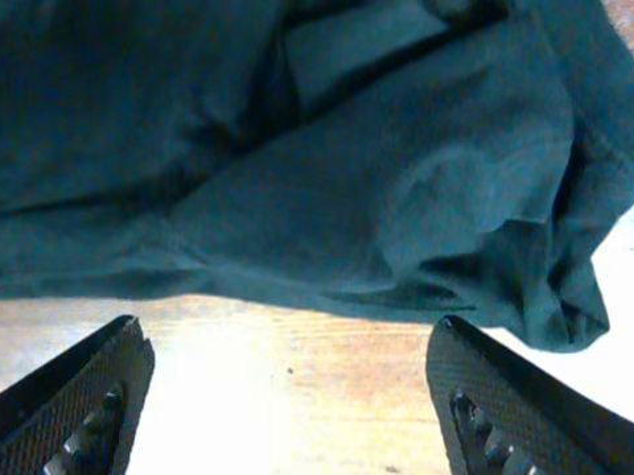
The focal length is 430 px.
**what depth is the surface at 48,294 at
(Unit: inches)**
Around 9 inches

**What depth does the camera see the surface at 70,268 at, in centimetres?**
Around 21 centimetres

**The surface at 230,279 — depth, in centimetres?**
Around 19 centimetres

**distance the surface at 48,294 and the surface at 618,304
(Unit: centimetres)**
Around 27 centimetres

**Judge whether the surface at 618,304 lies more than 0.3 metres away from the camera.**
Nope

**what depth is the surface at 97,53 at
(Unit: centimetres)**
Around 18 centimetres

